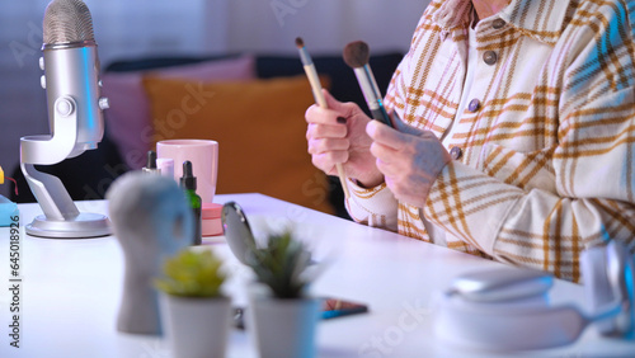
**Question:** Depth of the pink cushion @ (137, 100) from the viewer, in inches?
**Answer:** Approximately 104.8in

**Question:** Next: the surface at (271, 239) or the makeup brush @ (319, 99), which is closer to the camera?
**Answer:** The surface at (271, 239)

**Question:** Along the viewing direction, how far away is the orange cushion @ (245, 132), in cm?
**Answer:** Approximately 266.2cm

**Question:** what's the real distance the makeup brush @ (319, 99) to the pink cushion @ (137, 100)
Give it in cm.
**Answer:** Approximately 121.5cm

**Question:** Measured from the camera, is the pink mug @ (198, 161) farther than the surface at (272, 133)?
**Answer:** Nope

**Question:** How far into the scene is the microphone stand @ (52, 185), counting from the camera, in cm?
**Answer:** Approximately 158.8cm

